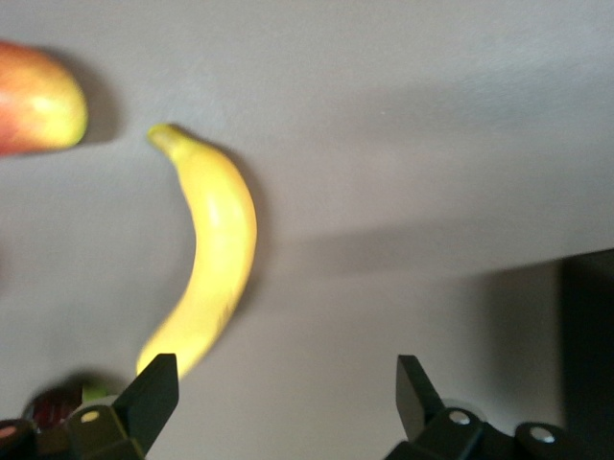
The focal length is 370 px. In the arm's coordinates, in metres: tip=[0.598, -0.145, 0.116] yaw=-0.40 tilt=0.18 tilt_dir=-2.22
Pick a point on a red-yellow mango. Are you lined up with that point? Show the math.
Red-yellow mango: at (38, 95)
Where the gripper would land: (303, 276)
Error right in the picture ≈ -0.139 m
Error up in the picture ≈ 0.127 m
Picture right, in the arm's axes = (cos(yaw), sin(yaw)) = (cos(-0.40), sin(-0.40)) = (0.921, -0.389)
Picture up, in the arm's axes = (-sin(yaw), cos(yaw)) = (0.389, 0.921)
Move = error right × picture right + error up × picture up = -0.139 × (0.921, -0.389) + 0.127 × (0.389, 0.921) = (-0.079, 0.171) m
Goal = tip + move = (0.598, -0.145) + (-0.079, 0.171) = (0.519, 0.026) m
Distance to move = √((-0.079)² + 0.171²) = 0.188 m
Lined up (within 0.02 m)? 0.188 ≥ 0.02, so no
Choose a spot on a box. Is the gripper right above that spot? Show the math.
Box: at (587, 355)
Where the gripper would land: (303, 276)
Error right in the picture ≈ 0.189 m
Error up in the picture ≈ -0.042 m
Picture right, in the arm's axes = (cos(yaw), sin(yaw)) = (cos(-0.40), sin(-0.40)) = (0.921, -0.389)
Picture up, in the arm's axes = (-sin(yaw), cos(yaw)) = (0.389, 0.921)
Move = error right × picture right + error up × picture up = 0.189 × (0.921, -0.389) + (-0.042) × (0.389, 0.921) = (0.158, -0.112) m
Goal = tip + move = (0.598, -0.145) + (0.158, -0.112) = (0.756, -0.257) m
Distance to move = √(0.158² + (-0.112)²) = 0.194 m
Lined up (within 0.02 m)? 0.194 ≥ 0.02, so no
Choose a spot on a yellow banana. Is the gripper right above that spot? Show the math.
Yellow banana: at (212, 254)
Where the gripper would land: (303, 276)
Error right in the picture ≈ -0.054 m
Error up in the picture ≈ 0.030 m
Picture right, in the arm's axes = (cos(yaw), sin(yaw)) = (cos(-0.40), sin(-0.40)) = (0.921, -0.389)
Picture up, in the arm's axes = (-sin(yaw), cos(yaw)) = (0.389, 0.921)
Move = error right × picture right + error up × picture up = -0.054 × (0.921, -0.389) + 0.030 × (0.389, 0.921) = (-0.038, 0.049) m
Goal = tip + move = (0.598, -0.145) + (-0.038, 0.049) = (0.560, -0.096) m
Distance to move = √((-0.038)² + 0.049²) = 0.062 m
Lined up (within 0.02 m)? 0.062 ≥ 0.02, so no
